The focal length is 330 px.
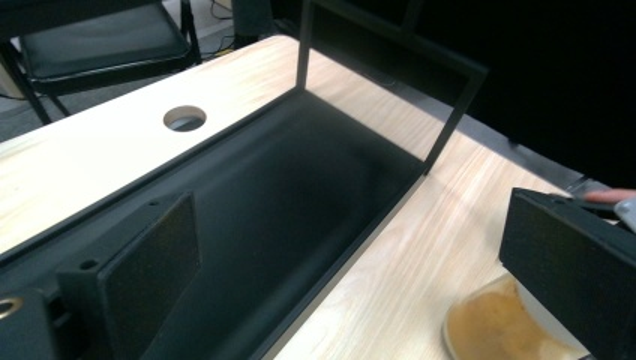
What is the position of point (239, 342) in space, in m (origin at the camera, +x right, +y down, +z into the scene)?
(-0.055, 0.114, 0.227)

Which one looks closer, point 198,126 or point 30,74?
point 198,126

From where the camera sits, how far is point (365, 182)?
1.106ft

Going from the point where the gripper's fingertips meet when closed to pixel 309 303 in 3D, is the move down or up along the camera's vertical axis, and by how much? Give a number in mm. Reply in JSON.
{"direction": "down", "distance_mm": 87}

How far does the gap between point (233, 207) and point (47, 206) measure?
0.159 m

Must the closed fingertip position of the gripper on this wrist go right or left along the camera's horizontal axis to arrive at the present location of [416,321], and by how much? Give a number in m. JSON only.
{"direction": "right", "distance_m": 0.068}

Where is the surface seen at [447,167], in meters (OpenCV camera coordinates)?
(0.150, -0.015, 0.376)

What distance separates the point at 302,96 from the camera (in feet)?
1.364

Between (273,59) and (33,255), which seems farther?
(273,59)

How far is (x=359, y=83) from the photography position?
1.532 feet

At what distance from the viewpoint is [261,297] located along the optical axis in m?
0.249

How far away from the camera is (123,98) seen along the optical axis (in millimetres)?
380

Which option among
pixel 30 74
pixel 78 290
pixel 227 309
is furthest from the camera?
pixel 30 74

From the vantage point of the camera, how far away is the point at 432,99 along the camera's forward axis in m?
0.311

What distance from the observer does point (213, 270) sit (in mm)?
258

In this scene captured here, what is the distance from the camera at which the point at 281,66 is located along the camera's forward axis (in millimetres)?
465

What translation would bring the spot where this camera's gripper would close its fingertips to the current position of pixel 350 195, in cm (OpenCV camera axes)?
(2.2, 0.8, 20.9)

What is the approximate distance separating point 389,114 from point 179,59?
60.4cm

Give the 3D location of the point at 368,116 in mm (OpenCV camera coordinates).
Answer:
(64, -82, 420)

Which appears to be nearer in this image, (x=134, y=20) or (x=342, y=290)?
(x=342, y=290)

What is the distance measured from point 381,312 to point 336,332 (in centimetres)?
4.0

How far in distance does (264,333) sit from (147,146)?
0.227m

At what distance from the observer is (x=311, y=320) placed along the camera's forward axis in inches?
9.74

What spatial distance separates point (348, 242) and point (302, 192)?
67mm

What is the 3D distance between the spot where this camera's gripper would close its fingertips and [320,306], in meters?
0.169

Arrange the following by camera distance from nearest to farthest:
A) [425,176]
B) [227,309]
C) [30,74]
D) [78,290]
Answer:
[78,290] < [227,309] < [425,176] < [30,74]

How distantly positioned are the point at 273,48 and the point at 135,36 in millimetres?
509
